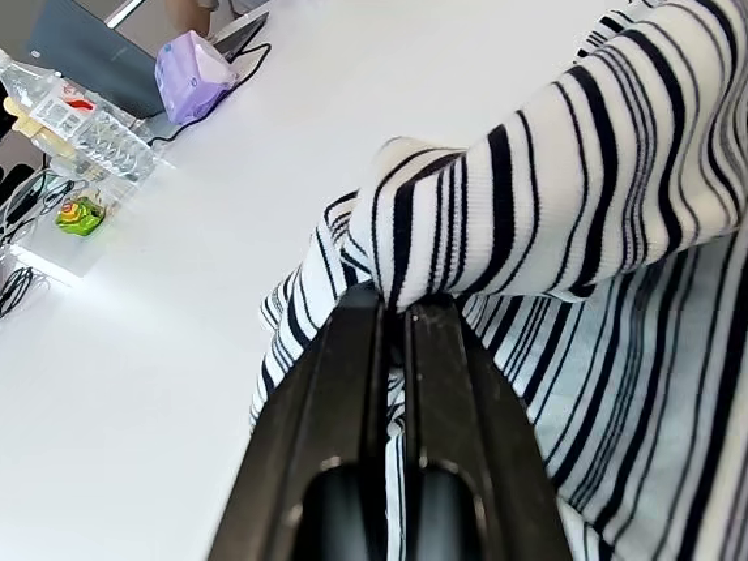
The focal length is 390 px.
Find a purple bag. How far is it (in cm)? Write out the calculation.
Location: (192, 72)
Edge pixels: (163, 48), (211, 108)
Apparent size = sqrt((211 - 163)^2 + (108 - 48)^2) = 77 px
Real size: about 12.2 cm
Depth = focal length * real size / apparent size = 390 * 12.2 / 77 = 61.8 cm
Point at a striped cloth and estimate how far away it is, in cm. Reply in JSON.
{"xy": [610, 235], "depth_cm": 8.7}
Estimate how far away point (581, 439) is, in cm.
11.8
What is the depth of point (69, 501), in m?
0.242
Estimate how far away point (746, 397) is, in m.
0.109
